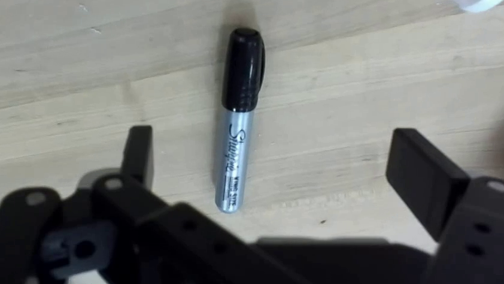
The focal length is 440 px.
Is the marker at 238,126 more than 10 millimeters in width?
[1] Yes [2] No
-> [1] Yes
